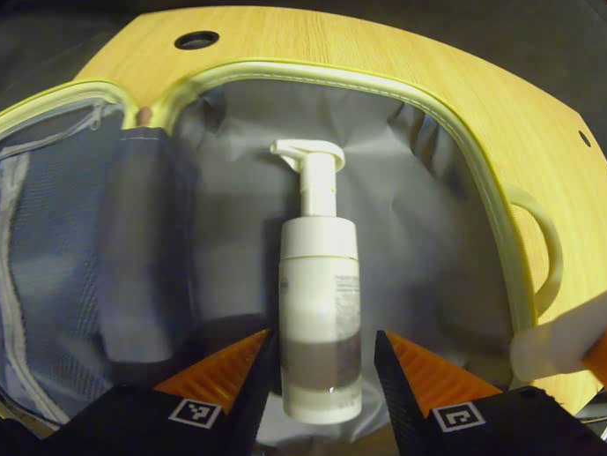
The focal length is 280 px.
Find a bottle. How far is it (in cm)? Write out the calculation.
Position in the image: (320, 282)
Opposite edges: (279, 283), (358, 279)
Apparent size = sqrt((358 - 279)^2 + (283 - 279)^2) = 79 px
Real size ≈ 4.0 cm
Distance = focal length * real size / apparent size = 280 * 4.0 / 79 = 14.2 cm
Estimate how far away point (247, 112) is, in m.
0.19
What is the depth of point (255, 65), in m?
0.16
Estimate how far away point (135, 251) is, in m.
0.10
